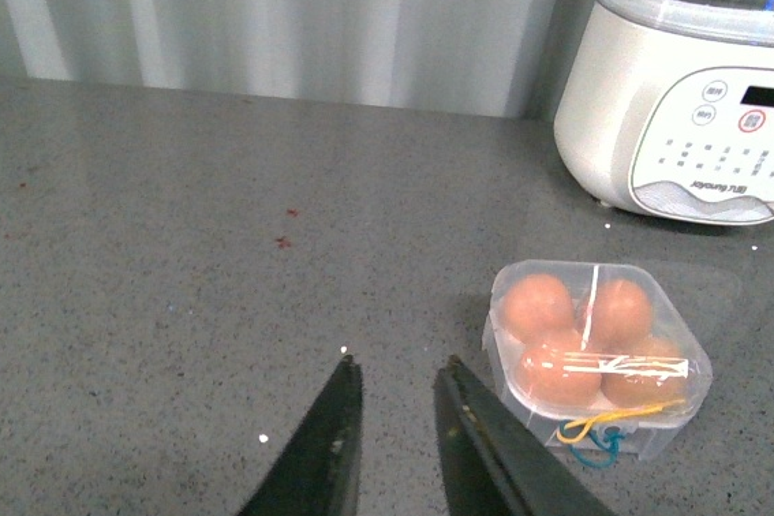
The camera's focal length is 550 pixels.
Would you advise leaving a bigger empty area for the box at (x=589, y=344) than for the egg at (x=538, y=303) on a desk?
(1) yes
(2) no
(1) yes
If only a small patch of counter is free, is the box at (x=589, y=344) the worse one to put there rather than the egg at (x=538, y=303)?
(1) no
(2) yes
(2) yes
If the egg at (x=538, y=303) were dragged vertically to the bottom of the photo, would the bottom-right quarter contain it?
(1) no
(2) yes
(2) yes
